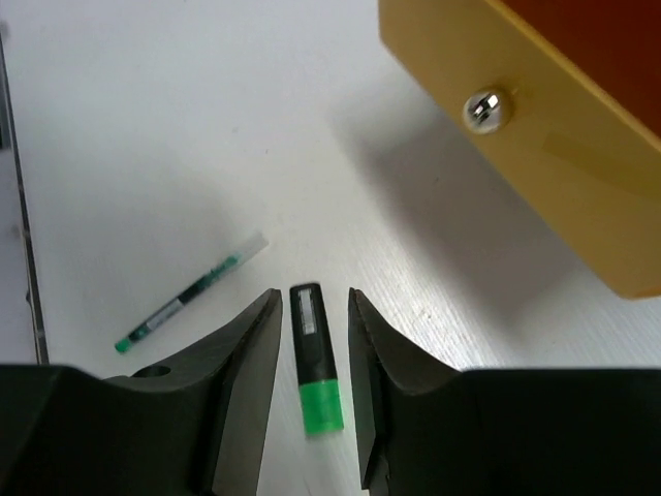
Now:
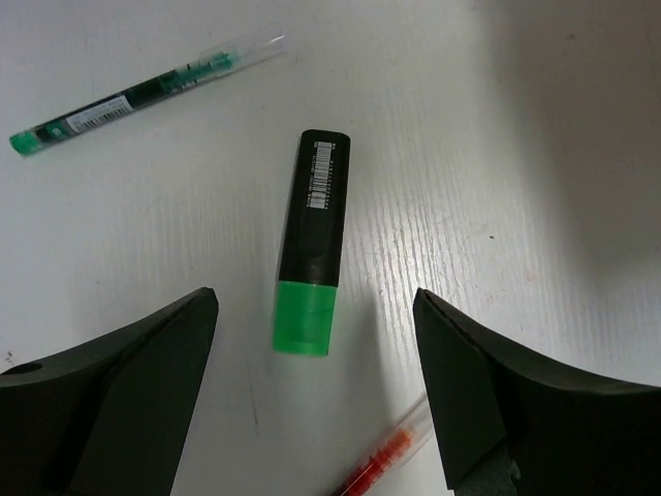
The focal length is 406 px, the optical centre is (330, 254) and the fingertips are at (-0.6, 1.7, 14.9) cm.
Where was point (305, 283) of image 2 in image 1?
[315, 382]
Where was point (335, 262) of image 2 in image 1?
[331, 363]
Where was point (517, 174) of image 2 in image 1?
[432, 272]
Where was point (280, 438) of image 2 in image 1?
out of view
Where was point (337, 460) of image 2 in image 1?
out of view
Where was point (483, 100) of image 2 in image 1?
[395, 233]
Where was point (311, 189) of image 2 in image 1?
[303, 323]
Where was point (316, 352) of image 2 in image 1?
[336, 427]
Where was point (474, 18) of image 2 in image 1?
[373, 188]
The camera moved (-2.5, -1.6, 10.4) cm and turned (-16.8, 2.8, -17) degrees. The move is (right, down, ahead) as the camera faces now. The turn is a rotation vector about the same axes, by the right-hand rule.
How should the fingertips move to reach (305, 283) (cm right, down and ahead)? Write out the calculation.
Match in image 1: (315, 382)
Lens distortion: small
Without the rotation = (315, 382) rotated by (16.8, -2.8, 17) degrees = (278, 249)
Shift in y = 249 - 283 = -34 px
Pixels from centre = 249 - 254 = -5 px
Depth = (focal length · move down - pixels from centre · move ahead) / shift = (406 · (-1.6) - (-5) · 10.4) / (-34) = (-649.6 - (-52)) / (-34) = -597.6 / (-34) = 17.6 cm
Right of the camera = (x - centre x) · depth / focal length = (305 - 330) · 17.6 / 406 = -1.1 cm
Down from the camera = (y - centre y) · depth / focal length = (283 - 254) · 17.6 / 406 = 1.3 cm
From the fingertips = (right, down, depth) - fingertips = (-1.1, 1.3, 17.6) - (-0.6, 1.7, 14.9) = (-0.5, -0.4, 2.7) cm
Is that point where the fingertips would close? no
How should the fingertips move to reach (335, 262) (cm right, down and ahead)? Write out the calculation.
Match in image 1: (331, 363)
Lens distortion: small
Without the rotation = (331, 363) rotated by (16.8, -2.8, 17) degrees = (298, 236)
Shift in x = 298 - 335 = -37 px
Pixels from centre = 298 - 330 = -32 px
Depth = (focal length · move right - pixels from centre · move ahead) / shift = (406 · (-2.5) - (-32) · 10.4) / (-37) = (-1015 - (-332.8)) / (-37) = -682.2 / (-37) = 18.4 cm
Right of the camera = (x - centre x) · depth / focal length = (335 - 330) · 18.4 / 406 = 0.2 cm
Down from the camera = (y - centre y) · depth / focal length = (262 - 254) · 18.4 / 406 = 0.4 cm
From the fingertips = (right, down, depth) - fingertips = (0.2, 0.4, 18.4) - (-0.6, 1.7, 14.9) = (0.8, -1.3, 3.5) cm
Is that point where the fingertips would close? no
